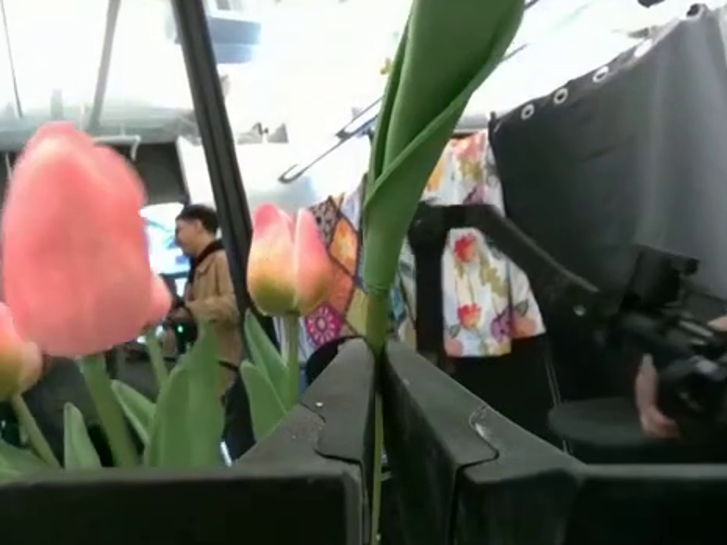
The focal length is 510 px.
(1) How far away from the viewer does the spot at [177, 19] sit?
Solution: 2.3 ft
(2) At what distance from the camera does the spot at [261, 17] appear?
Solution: 9.1 ft
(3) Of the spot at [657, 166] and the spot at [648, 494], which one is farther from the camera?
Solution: The spot at [657, 166]
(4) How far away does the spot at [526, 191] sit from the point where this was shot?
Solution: 7.3 ft
